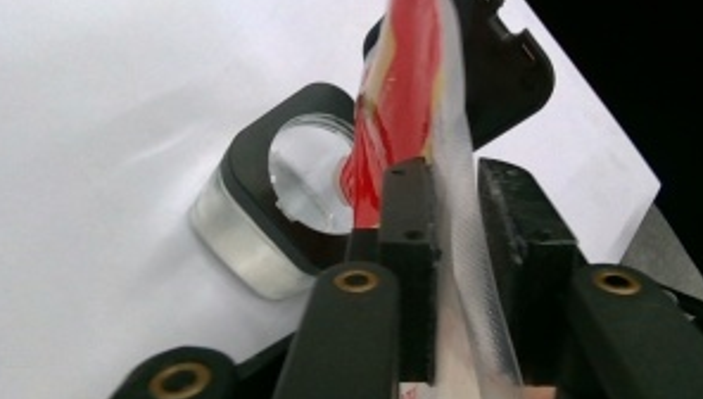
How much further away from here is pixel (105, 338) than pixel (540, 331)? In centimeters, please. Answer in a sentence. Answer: Seen from the camera, pixel (105, 338) lies further off than pixel (540, 331) by about 16.6cm.
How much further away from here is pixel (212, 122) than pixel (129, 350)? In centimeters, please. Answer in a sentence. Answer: Seen from the camera, pixel (212, 122) lies further off than pixel (129, 350) by about 5.4cm.
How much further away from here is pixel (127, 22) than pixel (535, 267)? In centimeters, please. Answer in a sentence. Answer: Seen from the camera, pixel (127, 22) lies further off than pixel (535, 267) by about 22.2cm.
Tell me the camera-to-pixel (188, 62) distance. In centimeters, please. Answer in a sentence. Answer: The camera sees pixel (188, 62) at a depth of 30.6cm.
